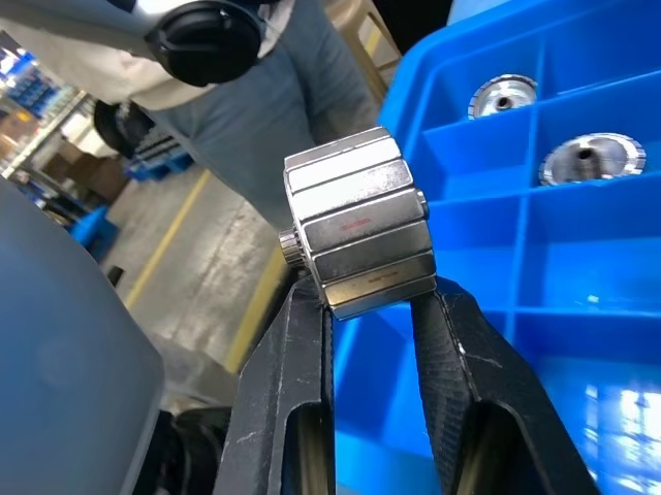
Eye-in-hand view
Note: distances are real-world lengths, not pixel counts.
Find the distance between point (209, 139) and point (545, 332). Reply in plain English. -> About 589 millimetres apart.
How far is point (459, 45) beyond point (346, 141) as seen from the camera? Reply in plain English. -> Point (459, 45) sits 127 millimetres further back.
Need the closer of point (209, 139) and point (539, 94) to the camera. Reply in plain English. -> Point (539, 94) is closest.
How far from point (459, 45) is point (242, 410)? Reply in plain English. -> Approximately 219 millimetres.
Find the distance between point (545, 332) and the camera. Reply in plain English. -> The camera is 144 millimetres from point (545, 332).
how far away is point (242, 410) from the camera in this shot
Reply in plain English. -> It's about 63 millimetres away.
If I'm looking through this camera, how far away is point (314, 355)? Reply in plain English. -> Depth: 70 millimetres.
